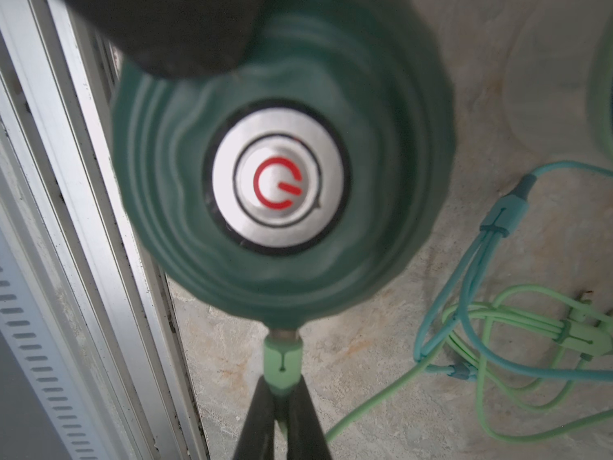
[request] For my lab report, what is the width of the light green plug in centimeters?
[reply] The light green plug is approximately 1.1 cm in width.
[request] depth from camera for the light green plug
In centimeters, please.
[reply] The range from the camera to the light green plug is 8.0 cm.
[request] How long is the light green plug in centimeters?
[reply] The maximum extent of the light green plug is roughly 1.7 cm.
